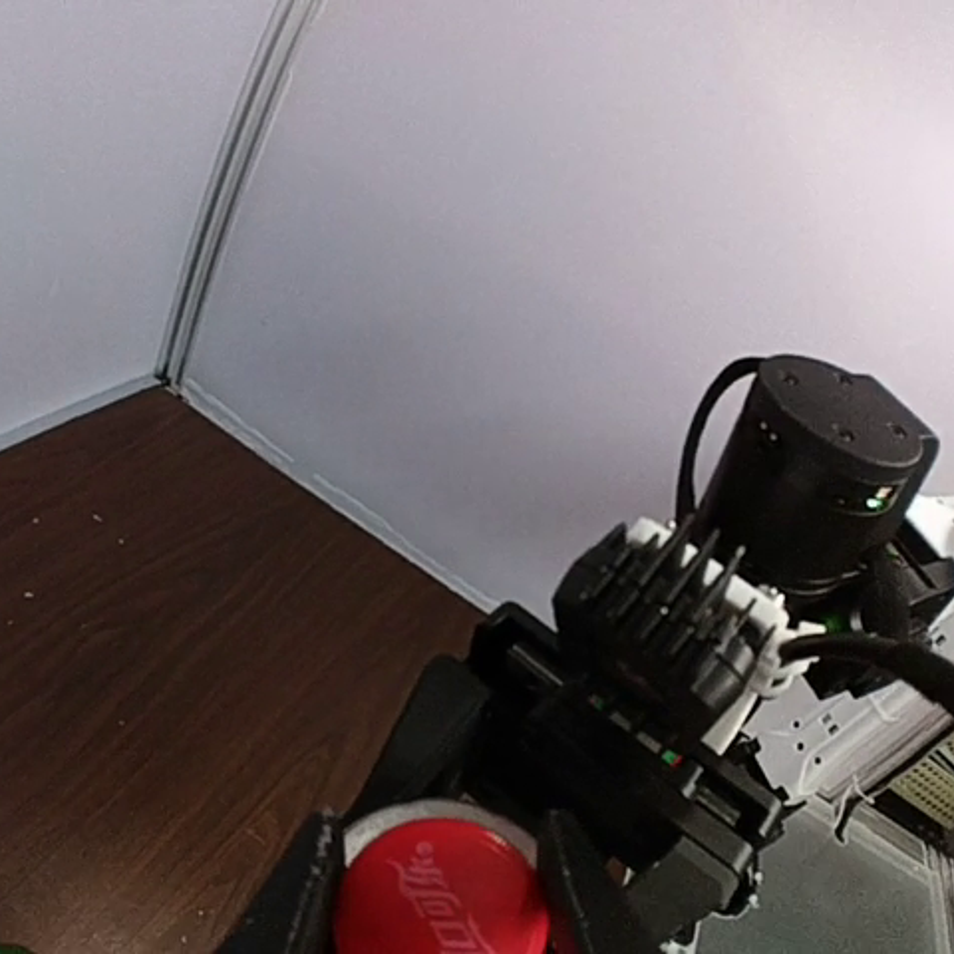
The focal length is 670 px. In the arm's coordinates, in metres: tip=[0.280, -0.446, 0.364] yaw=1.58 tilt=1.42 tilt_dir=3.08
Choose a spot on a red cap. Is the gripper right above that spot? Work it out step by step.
Red cap: at (440, 885)
Spot straight below the gripper: (440, 844)
Offset right in the picture ≈ -0.003 m
Offset up in the picture ≈ -0.010 m
Picture right, in the arm's axes = (cos(yaw), sin(yaw)) = (cos(1.58), sin(1.58)) = (-0.009, 1.000)
Picture up, in the arm's axes = (-sin(yaw), cos(yaw)) = (-1.000, -0.009)
Move = offset right × picture right + offset up × picture up = -0.003 × (-0.009, 1.000) + (-0.010) × (-1.000, -0.009) = (0.010, -0.003) m
Goal = tip + move = (0.280, -0.446) + (0.010, -0.003) = (0.290, -0.449) m
Length of the move = √(0.010² + (-0.003)²) = 0.010 m
Lined up (within 0.02 m)? 0.010 < 0.02, so yes
